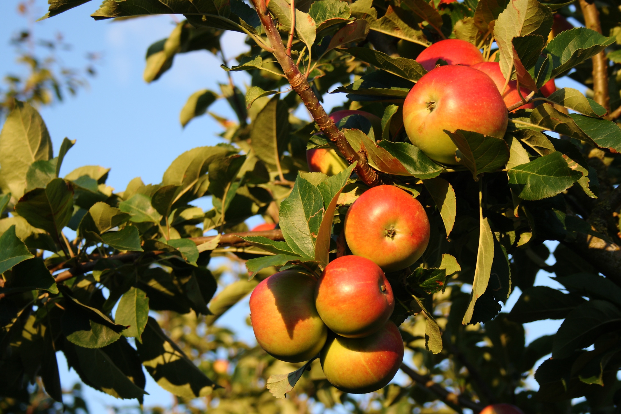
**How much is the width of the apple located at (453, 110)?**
About 7.4 centimetres.

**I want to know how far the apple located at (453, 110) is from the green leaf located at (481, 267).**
About 11.7 centimetres.

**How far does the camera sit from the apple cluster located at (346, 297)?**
About 47.4 centimetres.

